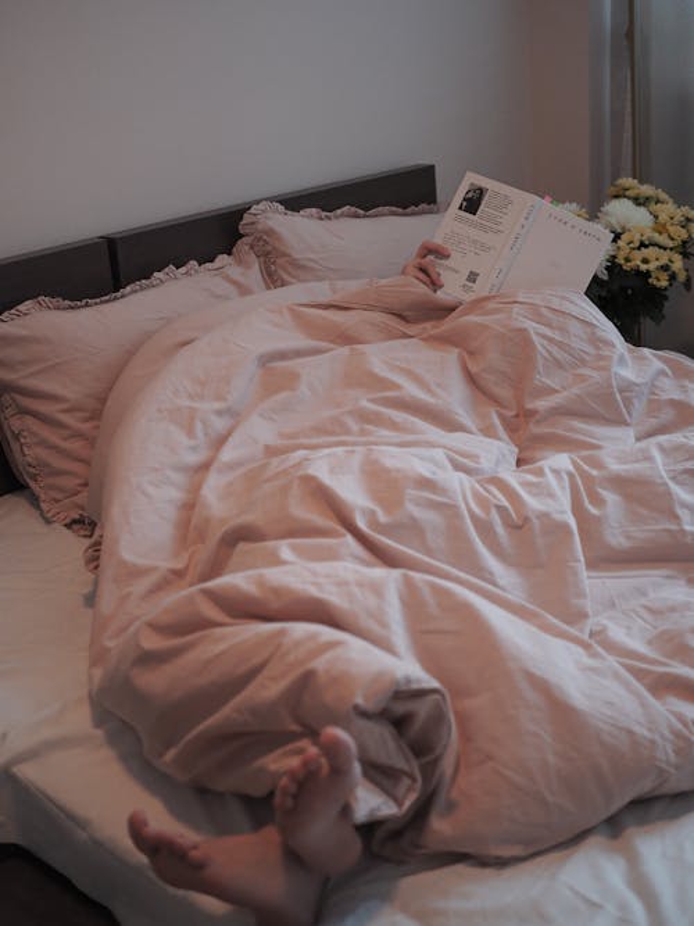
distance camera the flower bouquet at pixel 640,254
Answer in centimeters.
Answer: Roughly 357.5 cm from the viewpoint.
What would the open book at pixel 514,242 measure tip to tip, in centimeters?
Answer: About 31.8 cm.
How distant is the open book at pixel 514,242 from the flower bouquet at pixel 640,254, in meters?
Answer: ~0.485 m
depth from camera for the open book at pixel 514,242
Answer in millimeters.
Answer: That's 3197 mm.
